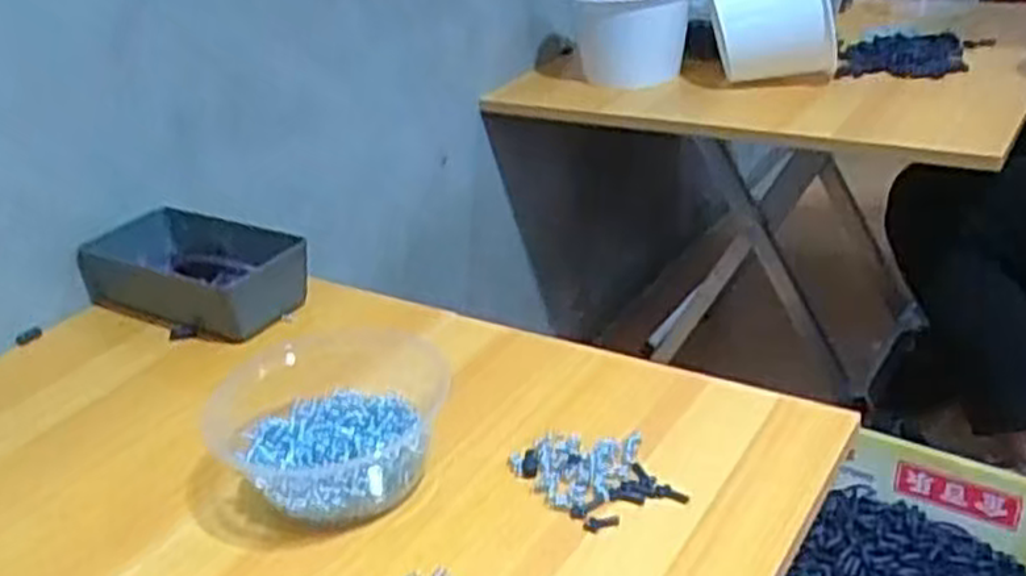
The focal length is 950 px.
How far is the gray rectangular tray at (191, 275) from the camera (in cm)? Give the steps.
Edges: (77, 248), (305, 299)
Physical size ≈ 18.7 cm
Apparent size = √((305 - 77)² + (299 - 248)²) = 234 px
Distance = focal length · physical size / apparent size = 950 · 18.7 / 234 = 75.9 cm
